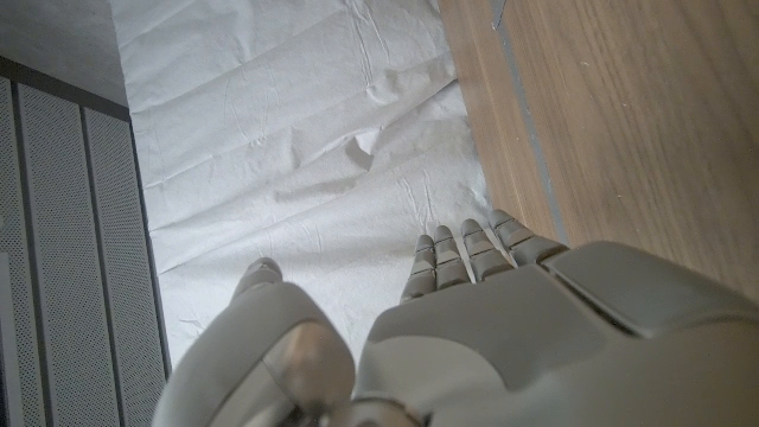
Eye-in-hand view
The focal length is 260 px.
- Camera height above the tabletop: 5 inches
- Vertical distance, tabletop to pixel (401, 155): 6 inches
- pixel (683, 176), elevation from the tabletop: 0 inches
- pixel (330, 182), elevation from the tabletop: 13 inches
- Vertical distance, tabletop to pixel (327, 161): 13 inches
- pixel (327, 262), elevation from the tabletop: 15 inches
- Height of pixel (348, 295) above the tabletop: 13 inches
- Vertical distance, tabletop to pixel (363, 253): 11 inches
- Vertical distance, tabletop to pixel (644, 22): 0 inches
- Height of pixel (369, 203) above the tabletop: 10 inches
